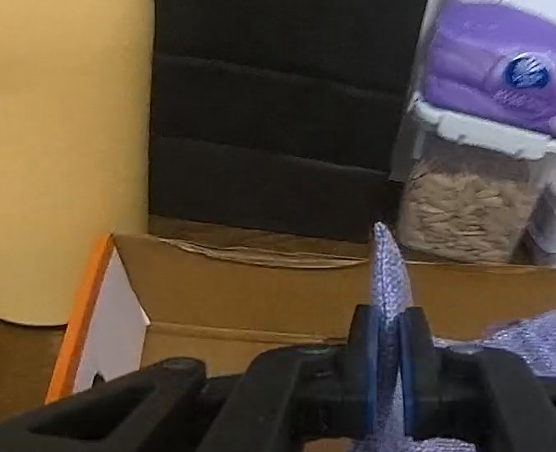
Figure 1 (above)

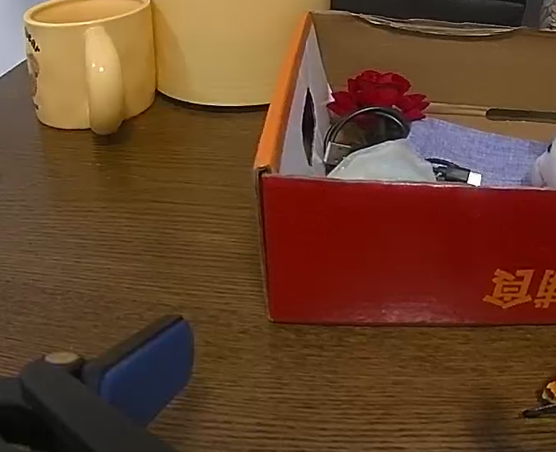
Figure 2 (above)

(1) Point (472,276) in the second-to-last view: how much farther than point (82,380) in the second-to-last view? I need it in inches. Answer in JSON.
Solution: {"answer_in": 3.6}
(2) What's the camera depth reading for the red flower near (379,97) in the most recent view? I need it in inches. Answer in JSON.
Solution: {"answer_in": 14.7}
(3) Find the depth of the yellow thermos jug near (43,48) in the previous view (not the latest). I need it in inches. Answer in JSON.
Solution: {"answer_in": 10.8}
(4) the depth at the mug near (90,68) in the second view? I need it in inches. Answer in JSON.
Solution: {"answer_in": 13.9}
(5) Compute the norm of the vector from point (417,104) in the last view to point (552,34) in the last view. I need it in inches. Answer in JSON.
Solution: {"answer_in": 4.4}
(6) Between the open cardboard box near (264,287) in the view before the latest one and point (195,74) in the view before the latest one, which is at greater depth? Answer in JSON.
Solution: {"answer": "point (195,74) in the view before the latest one"}
